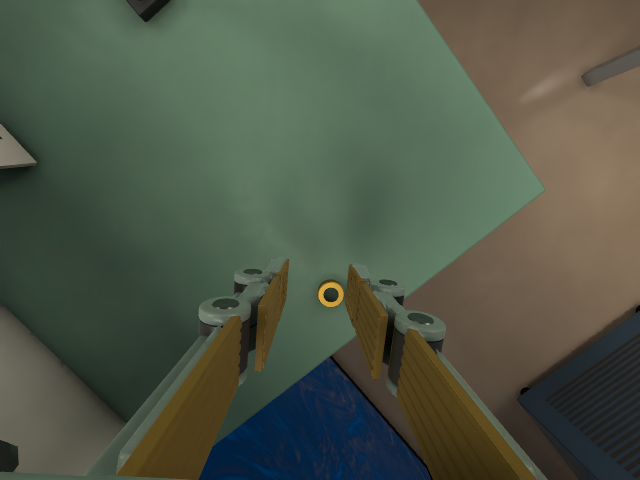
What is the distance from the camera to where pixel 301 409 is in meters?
0.73

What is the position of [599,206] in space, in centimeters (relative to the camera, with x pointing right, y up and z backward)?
(113.8, 13.6, -118.7)

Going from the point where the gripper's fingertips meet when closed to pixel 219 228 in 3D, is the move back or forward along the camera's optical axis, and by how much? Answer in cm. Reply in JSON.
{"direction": "forward", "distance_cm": 9.1}

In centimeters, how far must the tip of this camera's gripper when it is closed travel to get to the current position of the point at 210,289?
14.9

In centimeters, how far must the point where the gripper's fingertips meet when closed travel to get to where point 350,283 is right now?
2.5

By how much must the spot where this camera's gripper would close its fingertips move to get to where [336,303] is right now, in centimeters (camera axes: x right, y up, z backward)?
(1.8, -2.8, -9.5)

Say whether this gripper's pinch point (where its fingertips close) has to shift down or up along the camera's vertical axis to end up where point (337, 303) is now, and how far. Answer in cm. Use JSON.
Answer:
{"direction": "down", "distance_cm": 2.8}

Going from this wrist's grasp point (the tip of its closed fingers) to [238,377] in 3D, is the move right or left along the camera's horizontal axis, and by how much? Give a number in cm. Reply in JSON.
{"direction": "left", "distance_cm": 3.3}

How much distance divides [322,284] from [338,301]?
2.3 centimetres

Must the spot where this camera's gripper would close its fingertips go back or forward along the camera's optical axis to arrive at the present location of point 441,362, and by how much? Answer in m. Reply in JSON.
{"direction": "back", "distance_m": 0.102}

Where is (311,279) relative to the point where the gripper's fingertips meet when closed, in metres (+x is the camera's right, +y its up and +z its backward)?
(-0.007, -0.005, -0.101)

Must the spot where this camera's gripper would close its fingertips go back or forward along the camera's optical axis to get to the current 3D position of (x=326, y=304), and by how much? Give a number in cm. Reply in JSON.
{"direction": "forward", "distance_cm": 9.5}

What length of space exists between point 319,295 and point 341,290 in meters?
0.02

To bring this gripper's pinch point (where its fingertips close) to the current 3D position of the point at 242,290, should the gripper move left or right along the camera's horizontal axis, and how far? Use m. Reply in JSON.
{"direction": "left", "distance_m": 0.042}

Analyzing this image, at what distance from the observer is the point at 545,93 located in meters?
1.12

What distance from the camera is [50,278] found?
292 mm

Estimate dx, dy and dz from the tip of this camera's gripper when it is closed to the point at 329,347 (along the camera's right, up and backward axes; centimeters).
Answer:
(1.1, -7.8, -11.2)

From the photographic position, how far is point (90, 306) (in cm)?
29.7

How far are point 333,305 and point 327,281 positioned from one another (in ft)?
0.08

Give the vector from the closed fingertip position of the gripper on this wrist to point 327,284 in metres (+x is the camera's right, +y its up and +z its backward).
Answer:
(0.009, -0.008, -0.092)
